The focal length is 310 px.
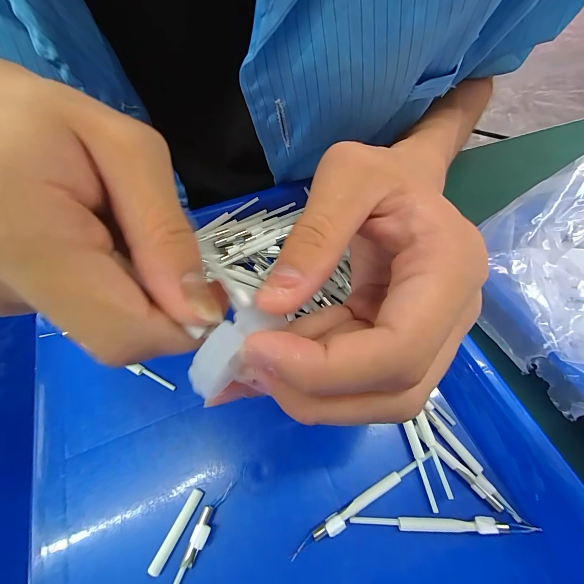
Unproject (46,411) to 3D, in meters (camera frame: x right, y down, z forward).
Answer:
(-0.136, 0.067, 0.169)

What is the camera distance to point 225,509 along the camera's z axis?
14.4 centimetres

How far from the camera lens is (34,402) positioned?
0.560 feet

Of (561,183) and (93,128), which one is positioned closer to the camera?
(93,128)

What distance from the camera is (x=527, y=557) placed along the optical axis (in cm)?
13.8

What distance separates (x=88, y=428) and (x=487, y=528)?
201 mm

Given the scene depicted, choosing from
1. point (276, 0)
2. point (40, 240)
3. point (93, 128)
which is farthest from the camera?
point (276, 0)

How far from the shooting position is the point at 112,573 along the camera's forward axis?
0.135 metres

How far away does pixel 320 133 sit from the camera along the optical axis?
170mm

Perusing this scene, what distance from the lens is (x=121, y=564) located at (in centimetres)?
13.6

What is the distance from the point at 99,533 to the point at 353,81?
0.800 ft

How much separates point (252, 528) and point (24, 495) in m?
0.110

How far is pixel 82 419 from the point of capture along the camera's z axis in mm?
168

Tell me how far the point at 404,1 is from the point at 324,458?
0.207m

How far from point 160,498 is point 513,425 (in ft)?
0.561

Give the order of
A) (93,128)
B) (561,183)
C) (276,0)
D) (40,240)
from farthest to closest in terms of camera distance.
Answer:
(561,183)
(276,0)
(93,128)
(40,240)

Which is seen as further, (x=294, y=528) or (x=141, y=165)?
(x=294, y=528)

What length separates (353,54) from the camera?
0.136 m

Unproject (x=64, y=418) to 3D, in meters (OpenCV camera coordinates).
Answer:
(-0.125, 0.070, 0.168)

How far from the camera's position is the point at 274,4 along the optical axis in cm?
11.8

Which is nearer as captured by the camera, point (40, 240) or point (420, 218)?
point (40, 240)

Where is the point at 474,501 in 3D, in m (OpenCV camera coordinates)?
(0.085, 0.097, 0.142)

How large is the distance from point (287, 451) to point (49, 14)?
0.745 feet
